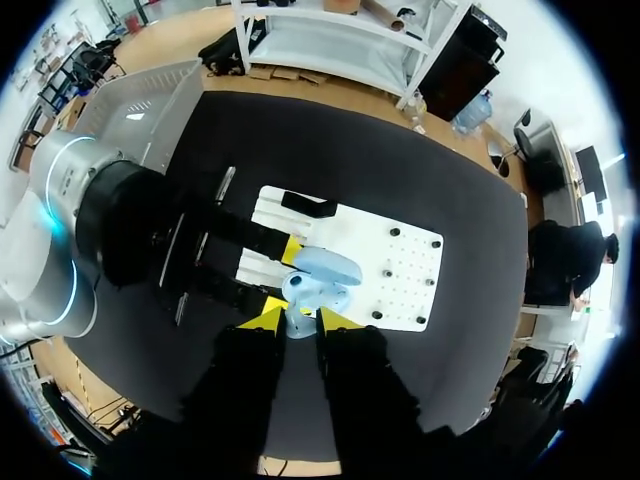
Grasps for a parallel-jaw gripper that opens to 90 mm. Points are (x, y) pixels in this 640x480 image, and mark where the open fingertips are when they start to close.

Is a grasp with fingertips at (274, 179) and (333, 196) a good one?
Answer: No

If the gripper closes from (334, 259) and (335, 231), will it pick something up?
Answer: No

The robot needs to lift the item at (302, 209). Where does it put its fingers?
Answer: [[303, 223], [311, 194]]

